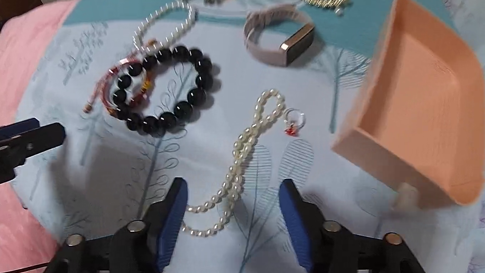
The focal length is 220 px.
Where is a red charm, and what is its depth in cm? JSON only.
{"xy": [294, 122], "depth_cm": 16.5}
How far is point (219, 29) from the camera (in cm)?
20.6
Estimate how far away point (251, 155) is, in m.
0.162
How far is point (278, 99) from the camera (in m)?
0.172
